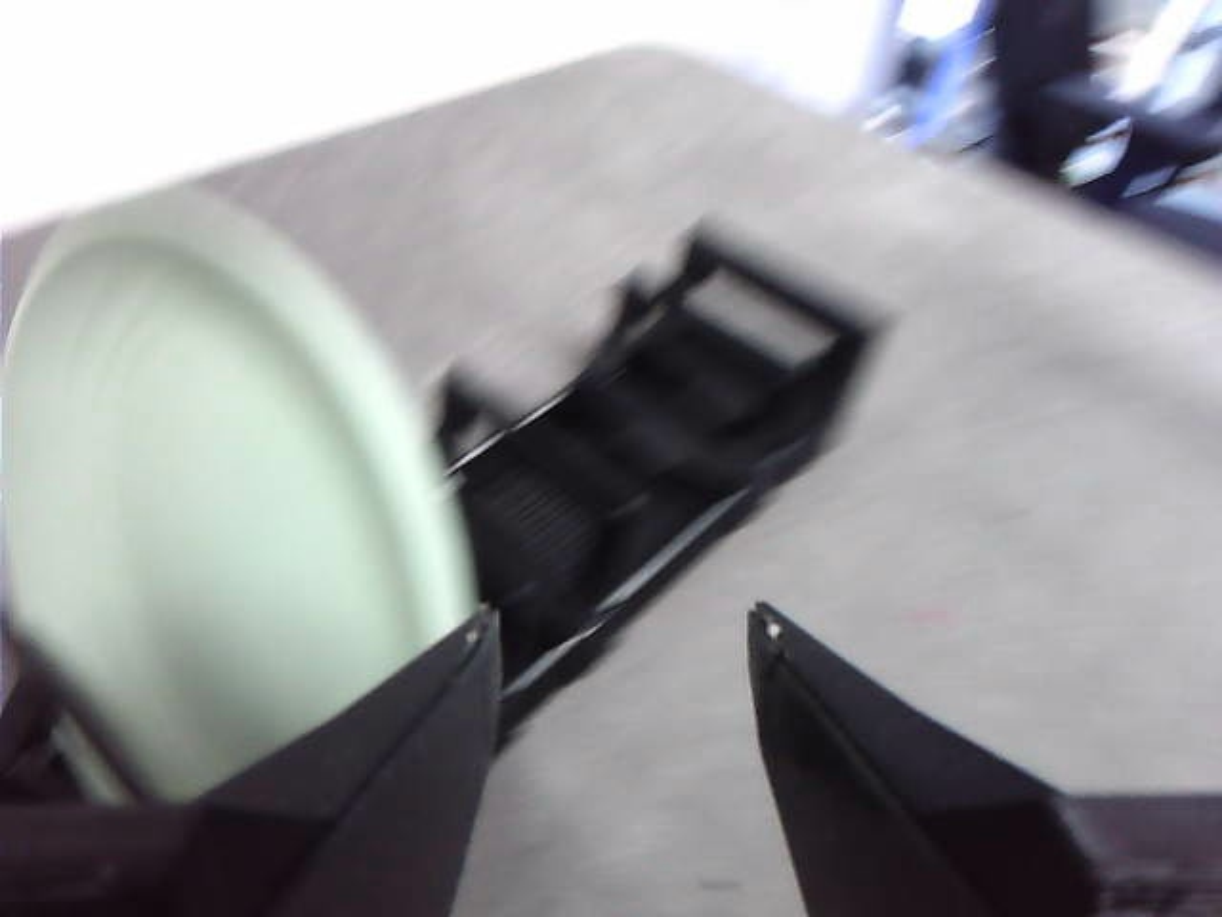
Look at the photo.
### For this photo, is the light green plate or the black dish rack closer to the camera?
light green plate

